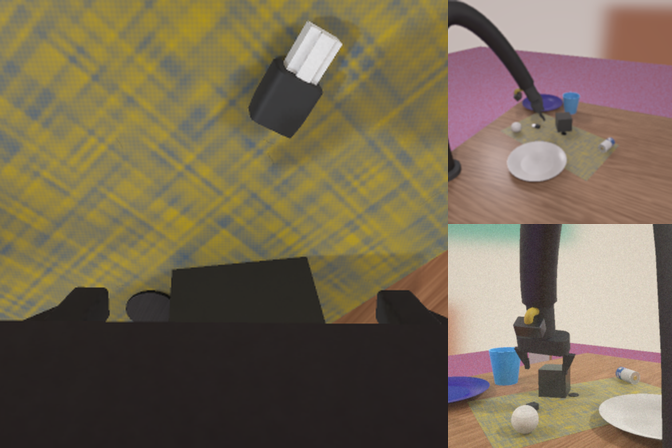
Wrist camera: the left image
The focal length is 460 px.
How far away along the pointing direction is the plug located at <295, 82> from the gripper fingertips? Roughly 39 mm
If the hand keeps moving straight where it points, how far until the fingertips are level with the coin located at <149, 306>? Roughly 92 mm
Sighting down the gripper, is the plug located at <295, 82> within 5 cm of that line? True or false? False
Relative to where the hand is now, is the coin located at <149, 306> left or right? Left
